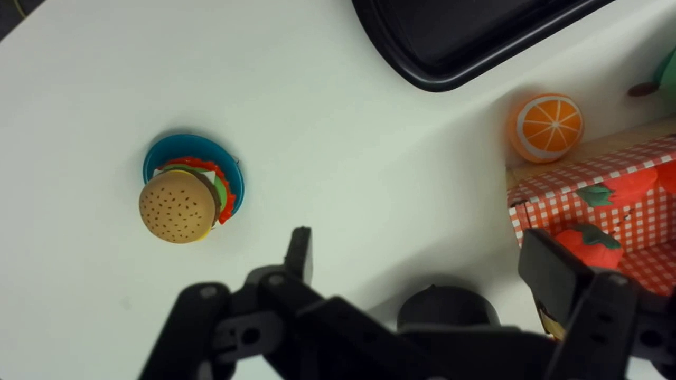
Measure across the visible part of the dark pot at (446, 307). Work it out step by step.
Actual size ≈ 9.2 cm
Edges: (400, 309), (489, 303)
Size in the image = sqrt((489 - 400)^2 + (309 - 303)^2) = 89 px
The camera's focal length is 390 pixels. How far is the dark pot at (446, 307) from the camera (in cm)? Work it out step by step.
Depth = focal length * actual size / size in the image = 390 * 9.2 / 89 = 40.3 cm
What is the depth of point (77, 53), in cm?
34.0
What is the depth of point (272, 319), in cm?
11.1
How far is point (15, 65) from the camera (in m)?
0.347
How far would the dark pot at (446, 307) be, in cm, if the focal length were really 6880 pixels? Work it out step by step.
Depth = focal length * actual size / size in the image = 6880 * 9.2 / 89 = 711.2 cm
